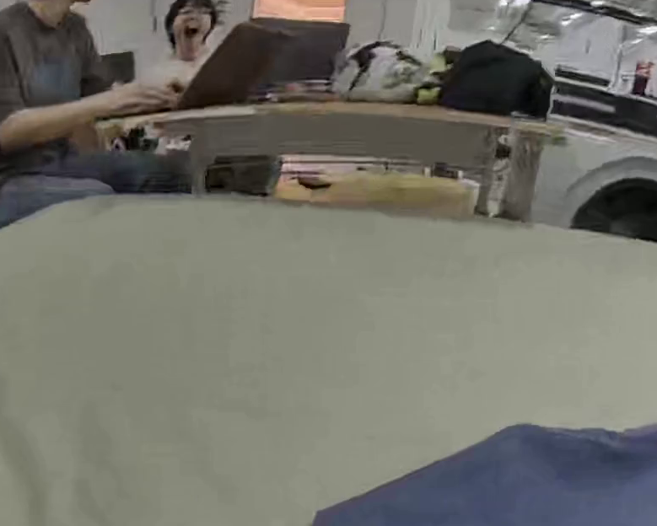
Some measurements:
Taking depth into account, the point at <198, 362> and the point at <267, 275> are 19.2 cm apart.
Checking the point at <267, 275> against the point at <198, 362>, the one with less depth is the point at <198, 362>.
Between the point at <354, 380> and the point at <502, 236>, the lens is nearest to the point at <354, 380>.
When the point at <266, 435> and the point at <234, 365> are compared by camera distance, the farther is the point at <234, 365>.
